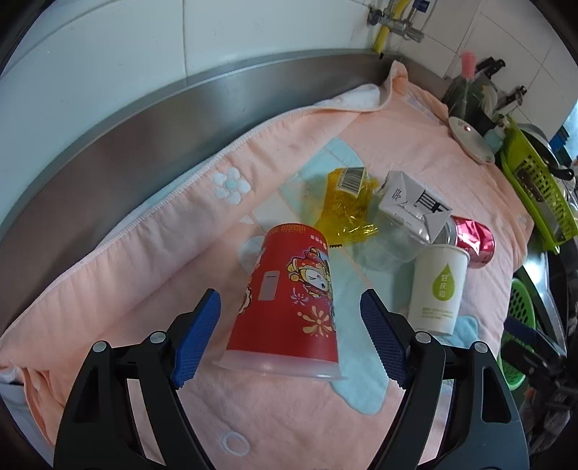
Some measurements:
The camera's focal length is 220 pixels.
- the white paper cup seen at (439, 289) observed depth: 17.0 centimeters
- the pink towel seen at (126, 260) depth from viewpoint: 16.6 centimeters
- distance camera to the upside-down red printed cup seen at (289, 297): 13.1 centimeters
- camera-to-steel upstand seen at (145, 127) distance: 14.9 centimeters
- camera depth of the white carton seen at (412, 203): 17.6 centimeters
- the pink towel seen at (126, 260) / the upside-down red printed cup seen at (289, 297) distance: 15.7 centimeters
